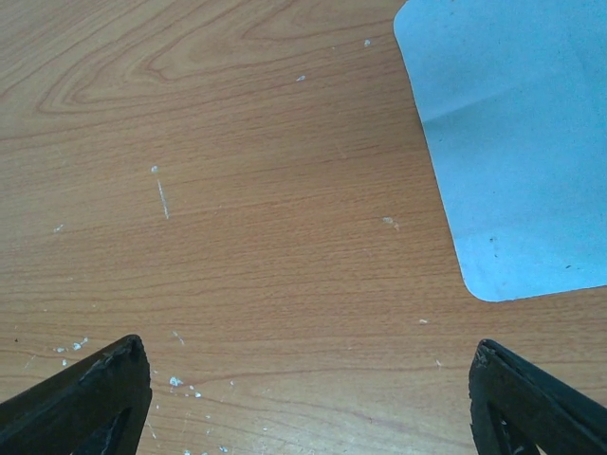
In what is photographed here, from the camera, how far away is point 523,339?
5.84 inches

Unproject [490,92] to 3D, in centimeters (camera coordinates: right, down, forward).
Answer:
(7.9, -5.6, 15.4)

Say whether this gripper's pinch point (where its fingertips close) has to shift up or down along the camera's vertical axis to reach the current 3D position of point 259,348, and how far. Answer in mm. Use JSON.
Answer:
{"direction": "down", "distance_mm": 31}

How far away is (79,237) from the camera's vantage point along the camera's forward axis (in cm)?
24.2

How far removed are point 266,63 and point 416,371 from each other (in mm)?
168

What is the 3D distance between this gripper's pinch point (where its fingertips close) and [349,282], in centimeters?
8.2

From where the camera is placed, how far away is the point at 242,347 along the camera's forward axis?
196 mm

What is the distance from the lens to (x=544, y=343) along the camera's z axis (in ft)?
0.477

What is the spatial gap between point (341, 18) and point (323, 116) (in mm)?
48

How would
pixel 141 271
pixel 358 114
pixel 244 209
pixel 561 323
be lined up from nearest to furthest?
1. pixel 561 323
2. pixel 358 114
3. pixel 244 209
4. pixel 141 271

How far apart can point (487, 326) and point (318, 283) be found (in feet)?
0.249

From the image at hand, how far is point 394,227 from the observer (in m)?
0.168

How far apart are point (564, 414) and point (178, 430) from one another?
0.678ft

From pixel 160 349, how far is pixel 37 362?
111mm

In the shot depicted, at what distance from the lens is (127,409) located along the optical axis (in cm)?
8.5

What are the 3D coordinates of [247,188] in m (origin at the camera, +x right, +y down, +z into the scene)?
(-0.030, -0.020, 0.197)

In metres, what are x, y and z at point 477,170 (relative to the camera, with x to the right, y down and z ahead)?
(0.074, -0.023, 0.156)

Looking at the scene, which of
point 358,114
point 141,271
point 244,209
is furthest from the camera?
point 141,271

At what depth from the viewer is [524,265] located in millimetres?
148

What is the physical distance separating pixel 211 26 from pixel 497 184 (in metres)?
0.171

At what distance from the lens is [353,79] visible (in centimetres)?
17.6

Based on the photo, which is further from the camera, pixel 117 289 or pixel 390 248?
pixel 117 289

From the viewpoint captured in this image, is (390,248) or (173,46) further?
(173,46)

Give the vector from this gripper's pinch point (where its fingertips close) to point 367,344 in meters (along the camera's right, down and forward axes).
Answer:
(0.028, 0.022, 0.076)

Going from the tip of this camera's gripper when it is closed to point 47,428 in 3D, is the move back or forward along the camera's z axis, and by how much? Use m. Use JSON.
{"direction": "back", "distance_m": 0.035}

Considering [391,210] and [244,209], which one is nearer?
[391,210]

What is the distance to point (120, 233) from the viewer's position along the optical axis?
229 mm
